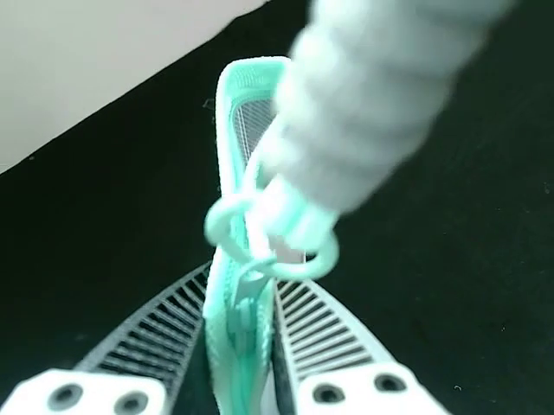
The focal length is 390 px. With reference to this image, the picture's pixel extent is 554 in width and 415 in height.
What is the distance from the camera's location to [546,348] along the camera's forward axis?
29.4cm

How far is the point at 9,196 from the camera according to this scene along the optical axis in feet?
1.45

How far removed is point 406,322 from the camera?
0.32 meters

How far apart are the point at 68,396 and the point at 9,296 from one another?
388 mm

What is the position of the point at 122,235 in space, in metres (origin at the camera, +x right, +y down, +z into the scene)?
(-0.156, 0.028, 0.396)

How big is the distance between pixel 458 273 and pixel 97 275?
330 millimetres

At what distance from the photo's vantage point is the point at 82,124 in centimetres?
47.1

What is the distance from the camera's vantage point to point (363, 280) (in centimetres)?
33.7

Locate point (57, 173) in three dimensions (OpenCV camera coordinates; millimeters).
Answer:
(-248, -39, 444)

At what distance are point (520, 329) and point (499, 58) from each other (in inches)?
11.17

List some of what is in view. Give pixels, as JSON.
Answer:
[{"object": "mint ring", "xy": [213, 226]}]

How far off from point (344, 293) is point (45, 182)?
35.0 centimetres

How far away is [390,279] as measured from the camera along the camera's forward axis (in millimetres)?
334

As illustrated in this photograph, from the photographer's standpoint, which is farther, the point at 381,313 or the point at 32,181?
the point at 32,181

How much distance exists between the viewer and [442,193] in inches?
14.24

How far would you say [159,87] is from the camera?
478mm

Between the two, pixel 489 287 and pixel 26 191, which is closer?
pixel 489 287
